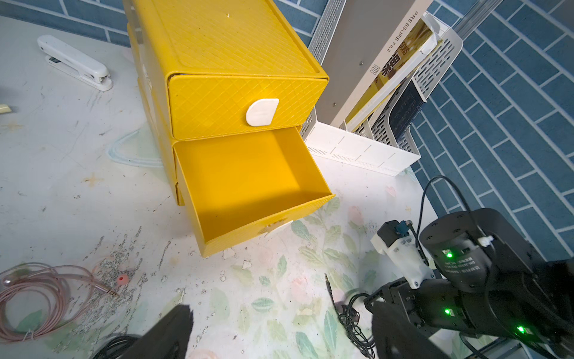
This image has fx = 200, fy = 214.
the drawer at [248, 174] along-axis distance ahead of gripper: 8.7 in.
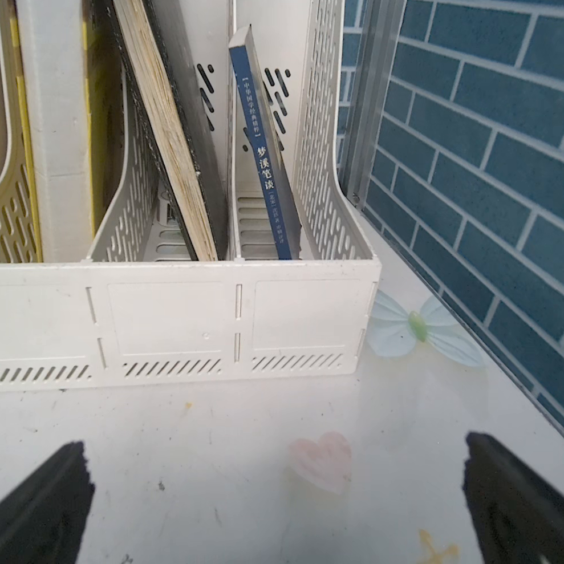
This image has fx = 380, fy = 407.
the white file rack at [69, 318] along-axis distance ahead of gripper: 4.4 in.
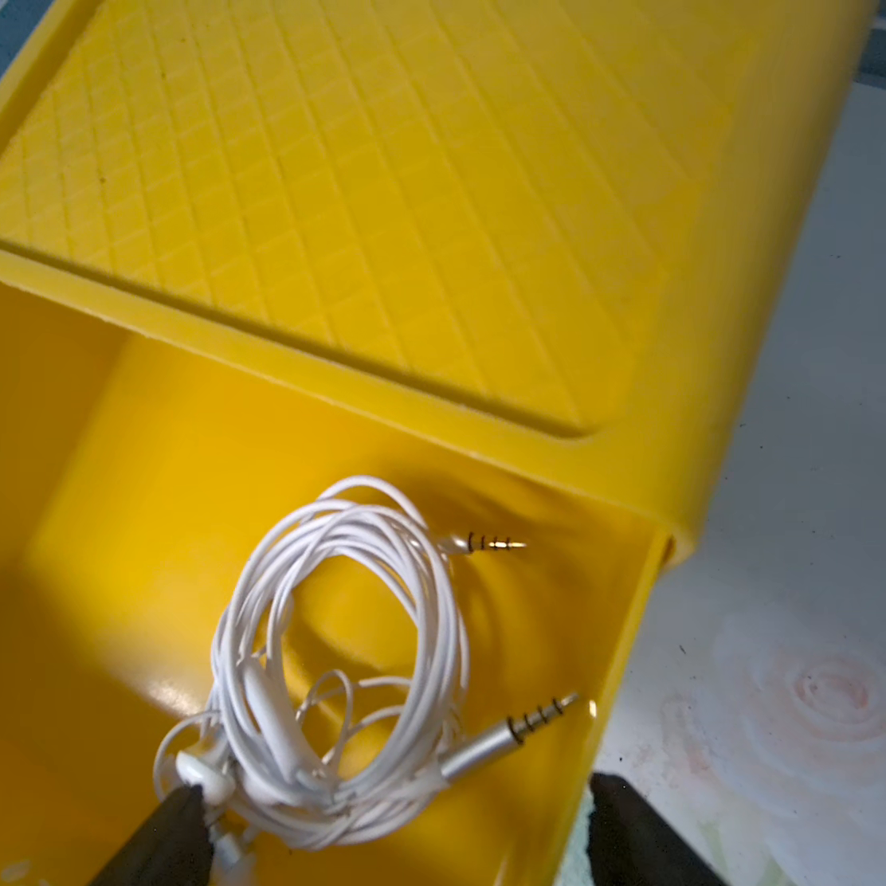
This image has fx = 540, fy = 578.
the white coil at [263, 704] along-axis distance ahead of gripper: 1.1 in.
